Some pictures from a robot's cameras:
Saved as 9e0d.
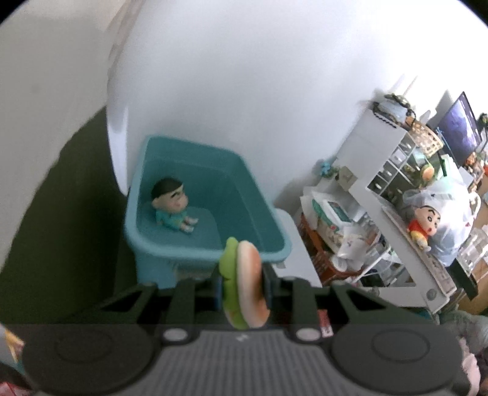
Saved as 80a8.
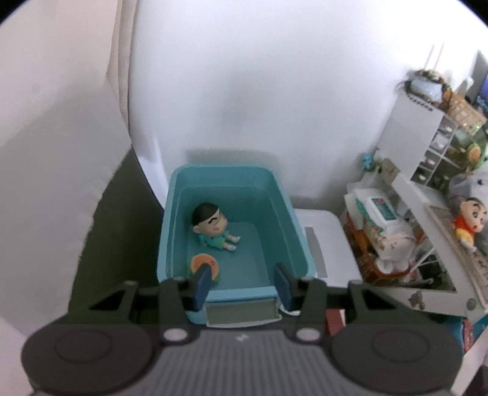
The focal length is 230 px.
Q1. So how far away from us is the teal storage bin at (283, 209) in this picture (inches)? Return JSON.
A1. {"value_in": 14.1}

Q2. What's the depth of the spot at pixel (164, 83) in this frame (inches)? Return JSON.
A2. {"value_in": 14.7}

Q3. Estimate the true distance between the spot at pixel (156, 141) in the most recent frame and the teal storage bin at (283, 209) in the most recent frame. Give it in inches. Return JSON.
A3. {"value_in": 12.6}

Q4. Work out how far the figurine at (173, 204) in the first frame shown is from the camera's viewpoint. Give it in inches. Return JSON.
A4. {"value_in": 14.4}

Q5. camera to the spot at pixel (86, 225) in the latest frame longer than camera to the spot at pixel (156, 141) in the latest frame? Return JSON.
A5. {"value": false}

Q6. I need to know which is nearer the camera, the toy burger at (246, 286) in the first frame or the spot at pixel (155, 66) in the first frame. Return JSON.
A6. {"value": "toy burger at (246, 286) in the first frame"}

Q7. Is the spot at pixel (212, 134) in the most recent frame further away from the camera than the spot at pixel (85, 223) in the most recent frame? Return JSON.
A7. {"value": true}

